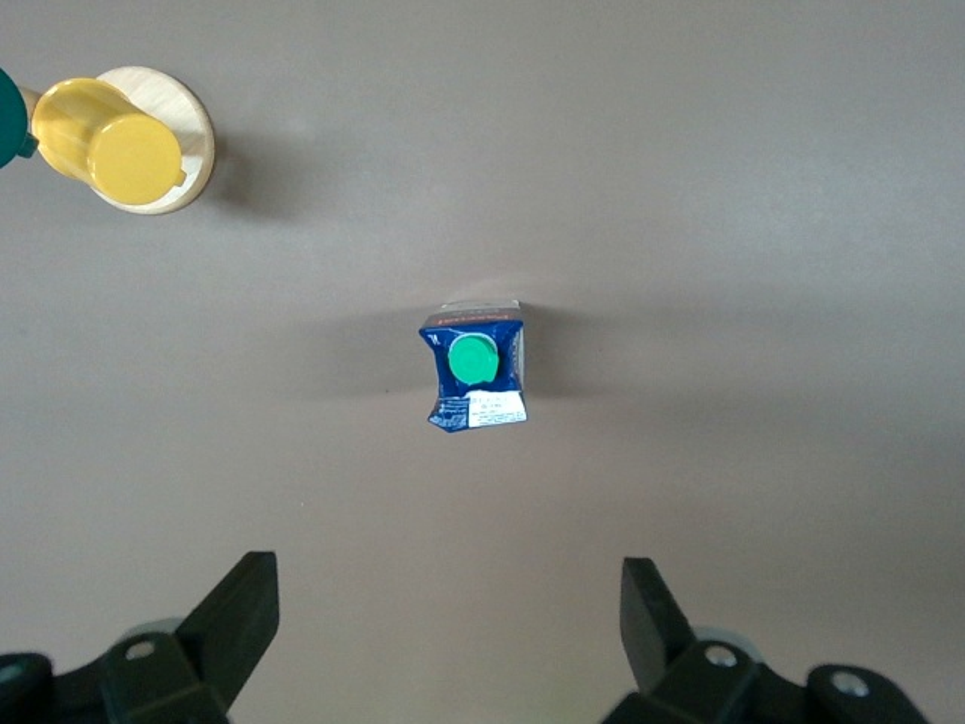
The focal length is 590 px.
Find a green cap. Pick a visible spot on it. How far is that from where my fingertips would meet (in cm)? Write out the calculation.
Where the fingertips would meet: pixel (450, 589), depth ~ 16.4 cm
Green cap: pixel (474, 355), depth ~ 38.2 cm
Ahead = object depth - fingertip depth = 38.2 - 16.4 = 21.8 cm
Right of the fingertips ~ 0.2 cm
Down from the fingertips ~ -7.1 cm
Total distance = sqrt(ahead**2 + right**2 + down**2) = sqrt(21.8**2 + 0.2**2 + (-7.1)**2) = 22.9 cm
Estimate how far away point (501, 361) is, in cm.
38.9
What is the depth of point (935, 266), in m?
0.565
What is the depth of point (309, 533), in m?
0.630
